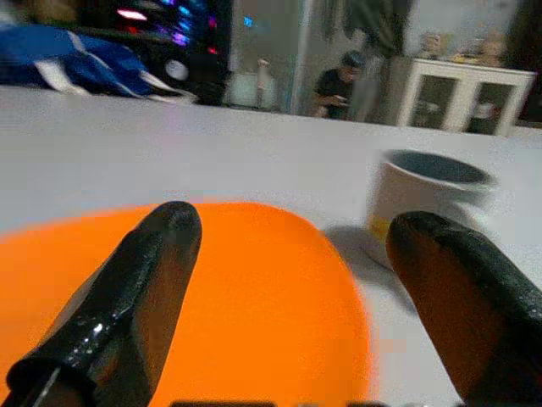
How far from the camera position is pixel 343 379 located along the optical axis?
0.161 metres

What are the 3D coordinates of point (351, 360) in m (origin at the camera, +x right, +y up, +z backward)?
(0.040, -0.080, -0.170)

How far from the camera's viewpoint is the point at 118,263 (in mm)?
66

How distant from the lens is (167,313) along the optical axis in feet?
0.251

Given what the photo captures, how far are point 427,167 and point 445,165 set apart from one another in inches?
0.53

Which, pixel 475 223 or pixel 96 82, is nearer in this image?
pixel 475 223

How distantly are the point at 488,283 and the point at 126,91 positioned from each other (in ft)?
2.913

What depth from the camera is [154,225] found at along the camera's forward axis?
78 millimetres

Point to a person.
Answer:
(339, 80)

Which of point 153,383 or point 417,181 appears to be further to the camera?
point 417,181

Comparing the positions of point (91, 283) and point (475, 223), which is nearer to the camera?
point (91, 283)

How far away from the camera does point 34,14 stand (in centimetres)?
100.5

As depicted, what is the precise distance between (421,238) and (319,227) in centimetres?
22.4

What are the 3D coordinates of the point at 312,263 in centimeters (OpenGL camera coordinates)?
(2.9, -4.5, -24.3)

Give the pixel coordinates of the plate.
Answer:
(212, 279)

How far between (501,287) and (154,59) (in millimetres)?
1037

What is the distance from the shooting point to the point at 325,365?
0.170 m

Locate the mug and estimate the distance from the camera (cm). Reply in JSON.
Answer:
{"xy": [415, 191], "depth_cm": 23.4}

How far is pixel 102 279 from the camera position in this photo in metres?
0.062

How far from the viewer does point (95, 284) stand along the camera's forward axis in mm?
61
